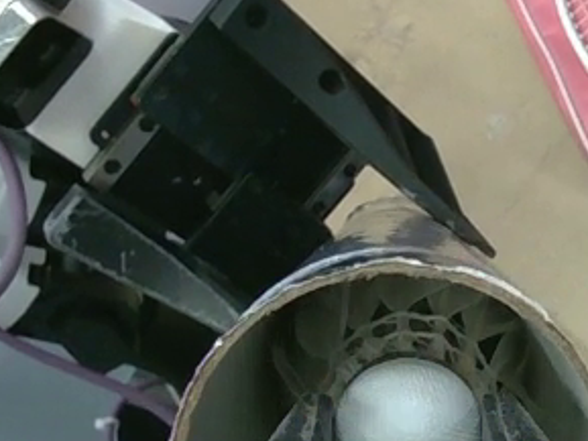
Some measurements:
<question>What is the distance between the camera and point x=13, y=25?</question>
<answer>Point x=13, y=25 sits about 28.9 cm away.</answer>
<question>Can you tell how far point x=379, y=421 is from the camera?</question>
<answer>Roughly 13.5 cm from the viewpoint.</answer>
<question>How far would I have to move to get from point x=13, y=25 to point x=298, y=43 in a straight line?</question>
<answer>The distance is about 8.8 cm.</answer>
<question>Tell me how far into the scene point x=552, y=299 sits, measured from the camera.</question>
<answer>Around 45.3 cm.</answer>
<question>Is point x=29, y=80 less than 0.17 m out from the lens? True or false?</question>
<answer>false</answer>
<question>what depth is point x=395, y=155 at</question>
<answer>30.6 cm or so.</answer>
